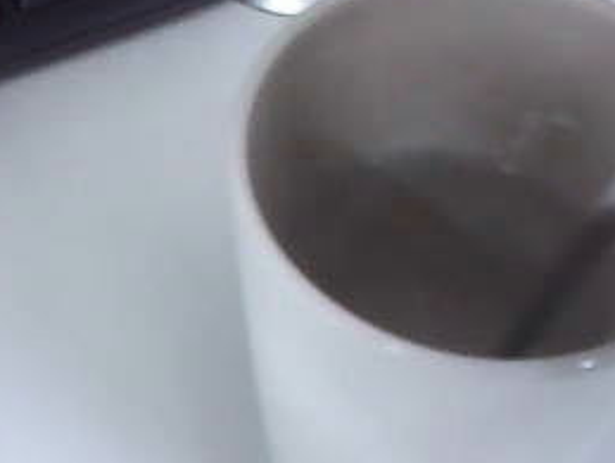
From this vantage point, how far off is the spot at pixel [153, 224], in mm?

312 millimetres

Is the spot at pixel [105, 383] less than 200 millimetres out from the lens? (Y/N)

N

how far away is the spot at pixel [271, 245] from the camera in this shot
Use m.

0.161 metres

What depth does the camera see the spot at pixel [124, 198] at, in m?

0.318 metres

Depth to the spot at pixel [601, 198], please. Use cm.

21.6 centimetres

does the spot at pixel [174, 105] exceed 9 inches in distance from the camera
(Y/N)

Y

